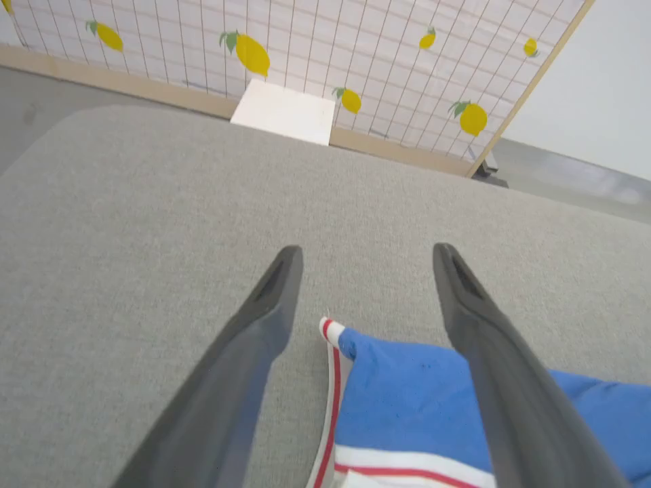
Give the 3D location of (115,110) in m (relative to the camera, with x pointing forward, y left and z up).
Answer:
(0.409, 0.253, 0.162)

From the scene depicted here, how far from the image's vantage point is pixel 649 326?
1.107ft

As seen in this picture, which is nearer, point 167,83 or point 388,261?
point 388,261

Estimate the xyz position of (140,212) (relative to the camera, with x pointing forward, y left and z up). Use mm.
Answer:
(308, 165, 29)

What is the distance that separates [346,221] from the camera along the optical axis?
0.341 meters

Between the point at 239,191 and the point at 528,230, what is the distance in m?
0.352

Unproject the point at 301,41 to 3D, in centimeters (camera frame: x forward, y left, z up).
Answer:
(75.6, 5.7, 47.8)

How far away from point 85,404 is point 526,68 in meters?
0.979

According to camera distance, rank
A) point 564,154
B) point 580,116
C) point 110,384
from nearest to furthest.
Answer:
point 110,384 < point 580,116 < point 564,154

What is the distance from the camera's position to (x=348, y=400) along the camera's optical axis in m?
0.209

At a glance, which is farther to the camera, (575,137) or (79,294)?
(575,137)

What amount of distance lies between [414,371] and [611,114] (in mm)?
1261

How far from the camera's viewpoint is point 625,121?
0.977 metres

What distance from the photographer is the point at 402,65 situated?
771 mm

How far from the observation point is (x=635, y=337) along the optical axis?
32.4cm

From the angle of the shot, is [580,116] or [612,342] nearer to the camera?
[612,342]

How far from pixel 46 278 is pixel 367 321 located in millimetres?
250

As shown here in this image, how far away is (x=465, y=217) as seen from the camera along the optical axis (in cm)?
38.5

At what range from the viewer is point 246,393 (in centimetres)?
7.0

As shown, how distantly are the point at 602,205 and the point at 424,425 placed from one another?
1.329m

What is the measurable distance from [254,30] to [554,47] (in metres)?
0.701

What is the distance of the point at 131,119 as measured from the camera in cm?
39.2

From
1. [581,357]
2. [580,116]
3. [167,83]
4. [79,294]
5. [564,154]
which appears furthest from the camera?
[564,154]
